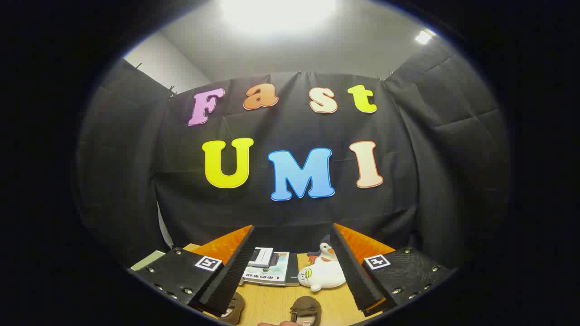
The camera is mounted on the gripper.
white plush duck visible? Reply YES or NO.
YES.
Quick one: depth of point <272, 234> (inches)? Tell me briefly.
Estimated at 29.9 inches.
